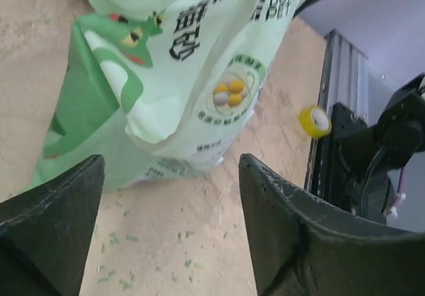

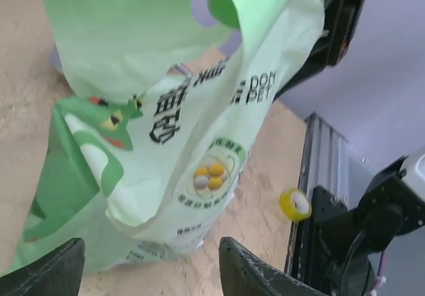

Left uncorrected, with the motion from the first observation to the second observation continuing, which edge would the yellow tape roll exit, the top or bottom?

Bottom

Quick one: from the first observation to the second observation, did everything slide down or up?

Down

